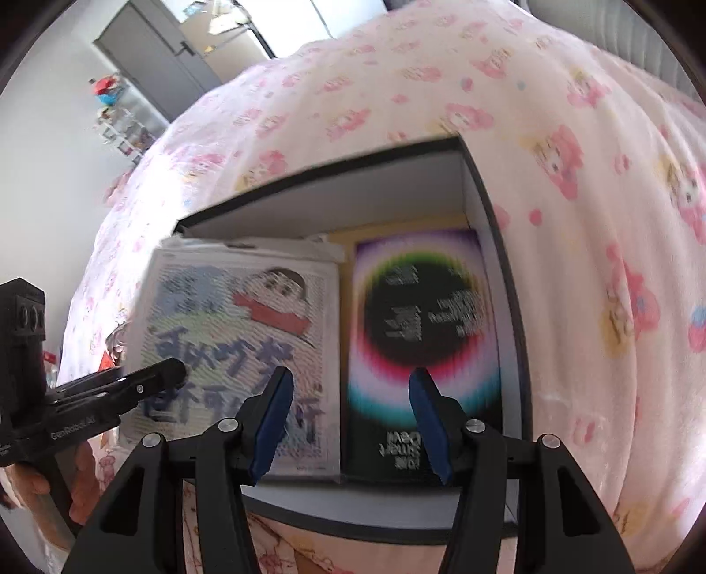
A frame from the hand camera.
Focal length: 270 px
the spot at (204, 212) z-depth - 24.4 cm
camera depth of the spot at (551, 427) - 13.8 cm
Euclidean distance the spot at (350, 371) to the spot at (341, 466) - 6.9 cm
Euclidean distance the spot at (441, 429) to the spot at (551, 427) - 13.6 cm
the spot at (441, 429) depth value - 7.8 cm
